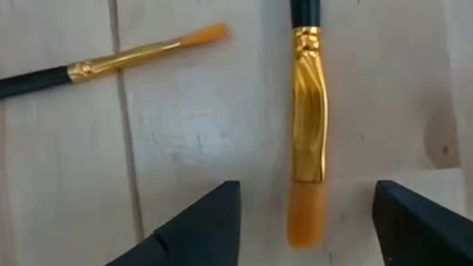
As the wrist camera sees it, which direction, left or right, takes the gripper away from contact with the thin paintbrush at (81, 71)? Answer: Right.
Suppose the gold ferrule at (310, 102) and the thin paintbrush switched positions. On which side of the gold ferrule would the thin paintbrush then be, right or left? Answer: Right.
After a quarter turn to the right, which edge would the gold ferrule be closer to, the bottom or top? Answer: Bottom.
